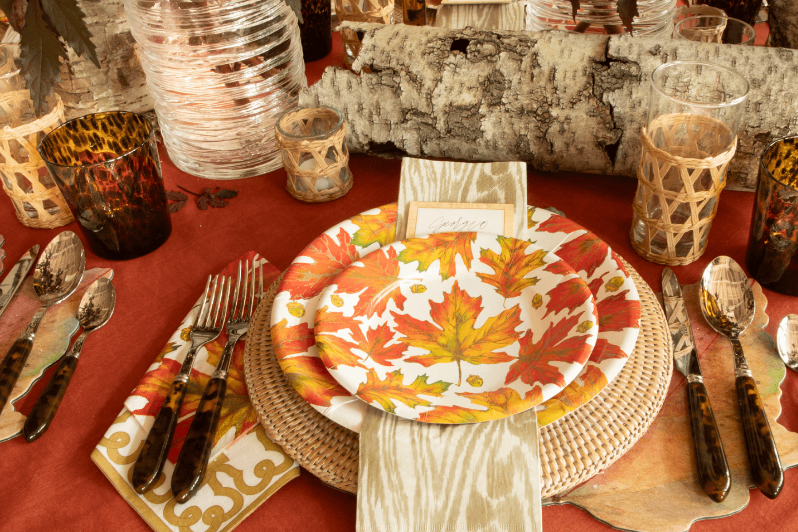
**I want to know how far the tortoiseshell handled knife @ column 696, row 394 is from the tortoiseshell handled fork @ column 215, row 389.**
The estimated distance from the tortoiseshell handled fork @ column 215, row 389 to the tortoiseshell handled knife @ column 696, row 394 is 367 mm.

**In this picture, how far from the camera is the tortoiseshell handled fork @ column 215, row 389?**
The camera's distance to the tortoiseshell handled fork @ column 215, row 389 comes out to 560 mm.

